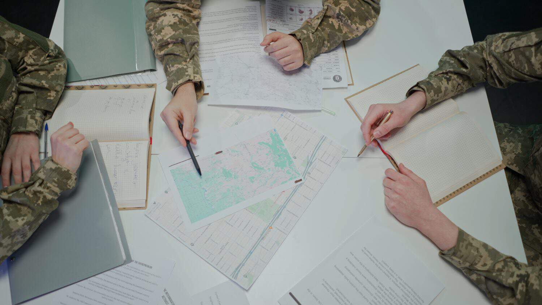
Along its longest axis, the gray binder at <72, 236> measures 0.28 meters.
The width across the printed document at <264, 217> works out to 0.34 meters.
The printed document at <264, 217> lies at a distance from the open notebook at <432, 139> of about 0.40 meters.
